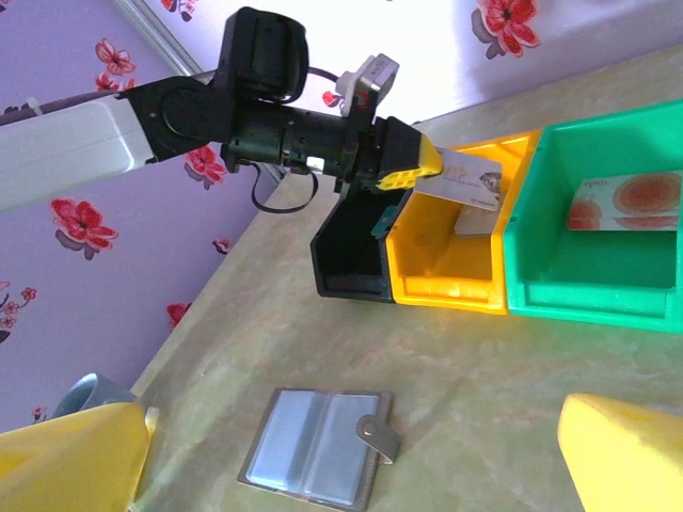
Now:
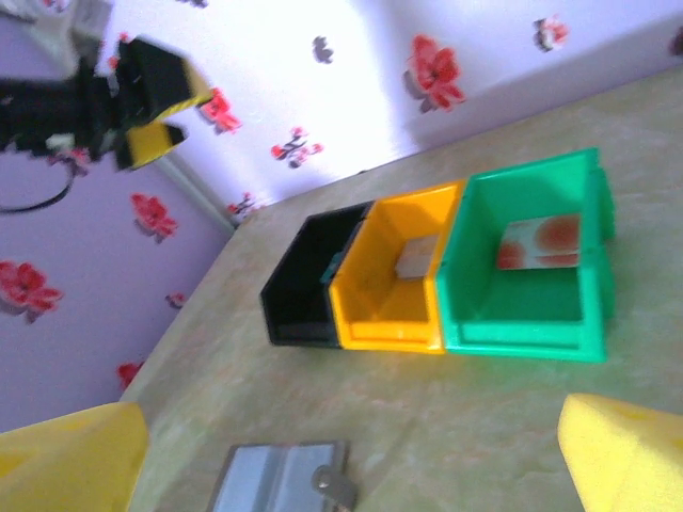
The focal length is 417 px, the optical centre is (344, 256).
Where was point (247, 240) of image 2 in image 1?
[293, 189]
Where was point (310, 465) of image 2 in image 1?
[354, 413]
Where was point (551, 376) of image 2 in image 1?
[618, 345]
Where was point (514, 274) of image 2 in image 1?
[588, 236]
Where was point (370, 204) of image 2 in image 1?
hidden
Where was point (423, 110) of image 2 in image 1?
[489, 55]
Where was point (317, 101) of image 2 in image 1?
[374, 44]
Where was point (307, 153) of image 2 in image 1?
hidden
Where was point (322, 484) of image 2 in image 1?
[366, 432]
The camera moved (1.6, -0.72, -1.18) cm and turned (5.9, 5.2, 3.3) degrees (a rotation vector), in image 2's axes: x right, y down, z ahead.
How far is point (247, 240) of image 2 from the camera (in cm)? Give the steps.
Match in image 1: (293, 189)
Lens distortion: small
Without the rotation = (293, 189) rotated by (-5.9, -5.2, -3.3) degrees = (252, 236)
Disparity in x = 252 - 247 = 5 px, too small to triangulate
Estimated depth ≈ 87.8 cm
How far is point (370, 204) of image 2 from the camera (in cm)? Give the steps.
Match in image 1: hidden, so can't triangulate
Estimated depth ≈ 50.9 cm
